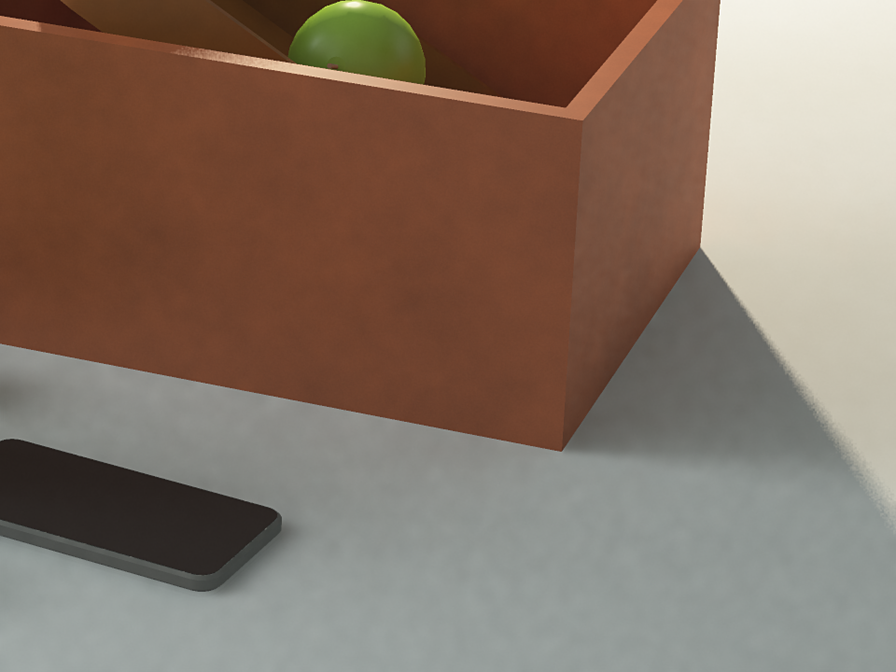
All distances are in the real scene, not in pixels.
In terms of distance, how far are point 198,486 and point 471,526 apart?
0.130 metres

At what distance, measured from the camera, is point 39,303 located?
162.9 centimetres

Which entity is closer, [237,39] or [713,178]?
[237,39]

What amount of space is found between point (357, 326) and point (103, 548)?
194mm

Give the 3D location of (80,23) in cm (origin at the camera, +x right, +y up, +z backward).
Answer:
(-20.6, 17.5, -184.6)

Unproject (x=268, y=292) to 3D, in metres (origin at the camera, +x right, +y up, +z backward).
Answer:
(-0.087, 0.021, -1.584)

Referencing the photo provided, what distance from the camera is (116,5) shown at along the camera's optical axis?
1594mm

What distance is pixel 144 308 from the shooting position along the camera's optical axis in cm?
161.1

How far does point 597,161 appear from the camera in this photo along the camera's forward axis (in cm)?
153.4

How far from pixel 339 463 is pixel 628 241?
19.2cm

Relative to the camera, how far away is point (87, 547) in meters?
1.451

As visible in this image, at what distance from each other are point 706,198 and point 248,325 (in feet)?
1.180

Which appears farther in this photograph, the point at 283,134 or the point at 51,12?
the point at 51,12

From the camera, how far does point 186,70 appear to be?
1549 mm

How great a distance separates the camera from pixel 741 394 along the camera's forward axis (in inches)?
64.19

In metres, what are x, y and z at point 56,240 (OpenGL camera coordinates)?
(-0.192, 0.047, -1.611)

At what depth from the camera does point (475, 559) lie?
57.88 inches

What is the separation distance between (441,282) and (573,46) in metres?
0.251

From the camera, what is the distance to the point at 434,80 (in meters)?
1.756

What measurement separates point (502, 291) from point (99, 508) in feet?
0.709
